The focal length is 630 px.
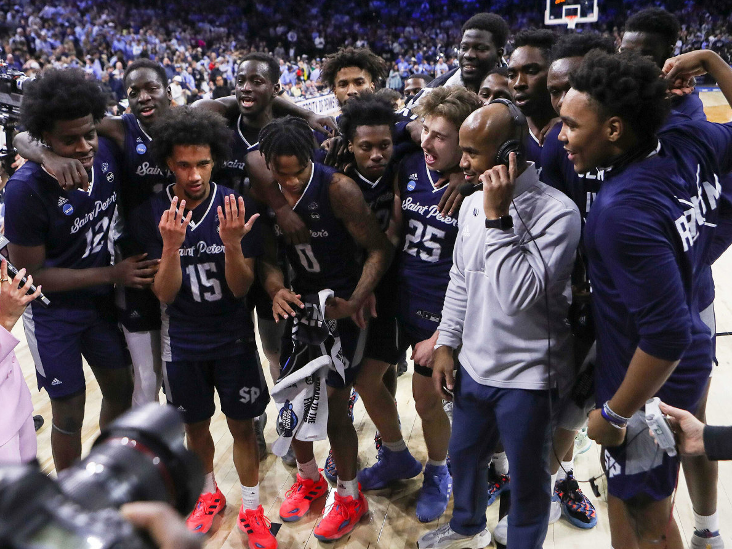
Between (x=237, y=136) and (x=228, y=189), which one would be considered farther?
(x=237, y=136)

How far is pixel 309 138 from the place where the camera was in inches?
111

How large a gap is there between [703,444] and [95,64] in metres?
14.0

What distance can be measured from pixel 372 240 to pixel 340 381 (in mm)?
664

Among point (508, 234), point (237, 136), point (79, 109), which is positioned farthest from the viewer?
point (237, 136)

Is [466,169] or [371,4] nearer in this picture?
[466,169]

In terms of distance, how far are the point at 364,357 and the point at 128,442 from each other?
2103mm

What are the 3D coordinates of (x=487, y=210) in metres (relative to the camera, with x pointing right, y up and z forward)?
(0.40, 0.21, 2.05)

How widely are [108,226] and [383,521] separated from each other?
1.92 meters

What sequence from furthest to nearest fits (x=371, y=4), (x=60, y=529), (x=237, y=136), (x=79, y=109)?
(x=371, y=4) → (x=237, y=136) → (x=79, y=109) → (x=60, y=529)

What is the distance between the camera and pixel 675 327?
1.70m

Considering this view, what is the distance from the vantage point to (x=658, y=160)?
1804 mm

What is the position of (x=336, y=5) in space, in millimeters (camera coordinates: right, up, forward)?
(-1270, 11556, 27147)

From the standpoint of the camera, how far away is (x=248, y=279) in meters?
2.72

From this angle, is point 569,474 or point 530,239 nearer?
point 530,239

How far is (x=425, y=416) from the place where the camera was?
119 inches

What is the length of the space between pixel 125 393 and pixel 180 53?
46.4 feet

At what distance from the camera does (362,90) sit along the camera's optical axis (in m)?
3.50

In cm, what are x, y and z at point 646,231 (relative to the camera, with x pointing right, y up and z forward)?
(75, 11, 169)

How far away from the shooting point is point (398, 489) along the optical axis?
323cm

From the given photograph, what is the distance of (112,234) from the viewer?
10.1ft

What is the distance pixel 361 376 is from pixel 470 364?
884mm

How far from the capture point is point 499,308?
218cm
